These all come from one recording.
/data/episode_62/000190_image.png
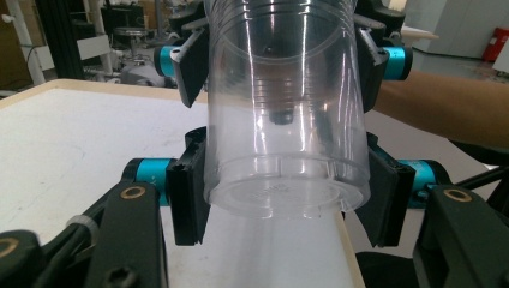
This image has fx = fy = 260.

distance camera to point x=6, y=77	79.2 inches.
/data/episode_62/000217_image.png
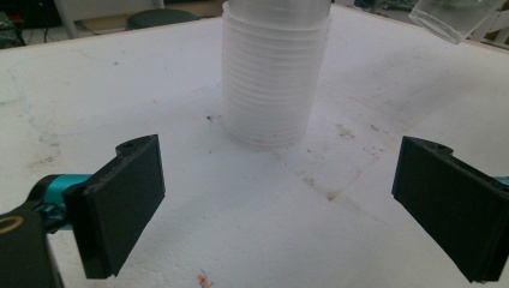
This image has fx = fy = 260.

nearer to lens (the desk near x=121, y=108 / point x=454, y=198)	Point x=454, y=198.
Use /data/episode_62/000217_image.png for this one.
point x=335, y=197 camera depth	6.7 inches.
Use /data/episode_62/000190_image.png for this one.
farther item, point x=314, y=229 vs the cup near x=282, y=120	Point x=314, y=229.
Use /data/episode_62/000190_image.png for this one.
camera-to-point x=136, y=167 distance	3.4 inches.
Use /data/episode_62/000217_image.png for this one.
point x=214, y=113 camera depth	9.2 inches.
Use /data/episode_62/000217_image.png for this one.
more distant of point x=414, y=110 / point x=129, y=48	Point x=129, y=48.
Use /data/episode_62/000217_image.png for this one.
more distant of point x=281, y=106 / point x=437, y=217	Point x=281, y=106.
